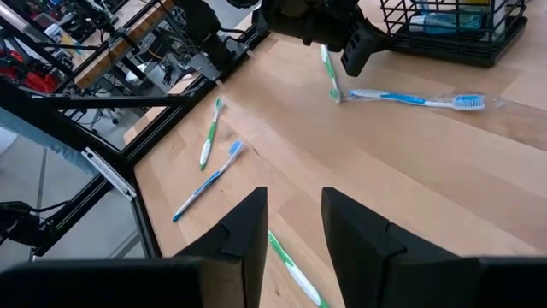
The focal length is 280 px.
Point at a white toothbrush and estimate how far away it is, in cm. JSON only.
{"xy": [467, 102], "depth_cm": 32.6}
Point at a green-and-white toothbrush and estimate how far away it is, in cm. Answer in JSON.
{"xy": [208, 145], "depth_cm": 55.9}
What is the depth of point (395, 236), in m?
0.07
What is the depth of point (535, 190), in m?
0.26
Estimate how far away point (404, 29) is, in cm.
44.0
